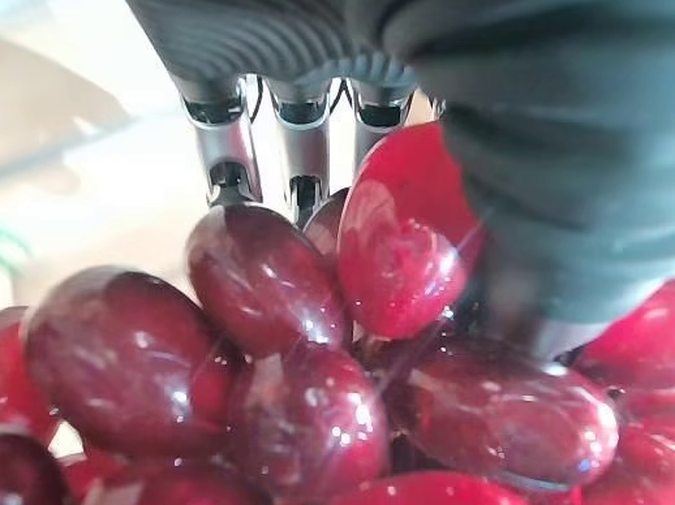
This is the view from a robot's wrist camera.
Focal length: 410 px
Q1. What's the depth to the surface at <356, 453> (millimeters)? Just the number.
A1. 65

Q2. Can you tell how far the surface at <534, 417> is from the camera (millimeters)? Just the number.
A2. 66

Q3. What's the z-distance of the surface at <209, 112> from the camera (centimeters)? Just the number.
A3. 11.4

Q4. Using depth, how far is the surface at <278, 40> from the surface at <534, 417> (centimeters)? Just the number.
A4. 8.1

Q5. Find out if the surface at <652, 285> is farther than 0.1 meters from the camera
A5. no

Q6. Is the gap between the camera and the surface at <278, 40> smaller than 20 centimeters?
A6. yes

